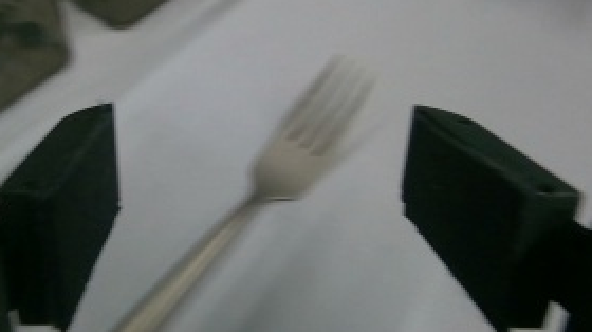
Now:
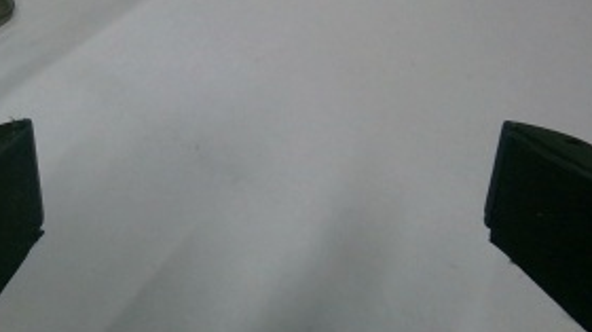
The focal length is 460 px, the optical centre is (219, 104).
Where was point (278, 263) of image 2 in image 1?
[324, 297]
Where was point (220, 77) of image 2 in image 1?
[264, 116]
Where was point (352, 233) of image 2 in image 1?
[394, 268]
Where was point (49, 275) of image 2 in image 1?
[118, 308]
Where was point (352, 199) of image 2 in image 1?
[393, 235]
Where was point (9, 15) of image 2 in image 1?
[67, 62]
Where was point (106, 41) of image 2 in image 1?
[157, 83]
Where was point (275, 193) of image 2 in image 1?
[320, 229]
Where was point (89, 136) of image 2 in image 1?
[146, 176]
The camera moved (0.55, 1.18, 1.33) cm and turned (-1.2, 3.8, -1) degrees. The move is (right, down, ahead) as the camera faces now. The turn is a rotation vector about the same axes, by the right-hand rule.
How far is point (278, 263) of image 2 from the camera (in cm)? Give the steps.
Match in image 1: (324, 297)
Lens distortion: small
Without the rotation = (324, 297) rotated by (1.2, -3.8, 1) degrees = (288, 285)
Parallax in y = 285 - 263 = 22 px
Pixels from centre = 285 - 104 = 181 px
Depth = (focal length · move down - pixels from centre · move ahead) / parallax = (460 · 1.18 - 181 · 1.33) / 22 = (542.8 - 240.73) / 22 = 302.07 / 22 = 13.7 cm
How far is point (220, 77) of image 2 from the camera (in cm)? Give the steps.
Match in image 1: (264, 116)
Lens distortion: small
Without the rotation = (264, 116) rotated by (1.2, -3.8, 1) degrees = (233, 107)
Parallax in y = 107 - 77 = 30 px
Pixels from centre = 107 - 104 = 3 px
Depth = (focal length · move down - pixels from centre · move ahead) / parallax = (460 · 1.18 - 3 · 1.33) / 30 = (542.8 - 3.99) / 30 = 538.81 / 30 = 18.0 cm
